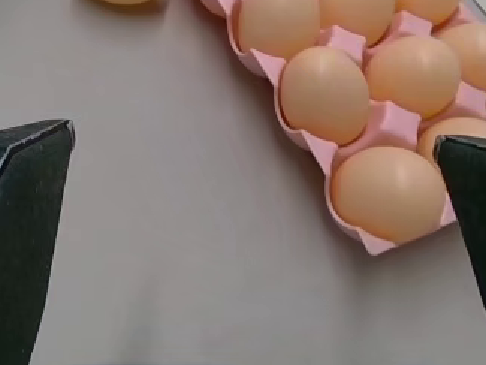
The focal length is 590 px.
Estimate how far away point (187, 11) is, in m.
0.332
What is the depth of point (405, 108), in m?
0.265
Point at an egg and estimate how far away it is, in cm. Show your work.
Position in the image: (322, 90)
Edge pixels: (282, 77), (368, 107)
Size in pixels = √((368 − 282)² + (107 − 77)²) = 91 px
Physical size ≈ 3.9 cm
Depth = focal length × physical size ÷ size in pixels = 590 × 3.9 ÷ 91 = 25.3 cm
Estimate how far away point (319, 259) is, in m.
0.248
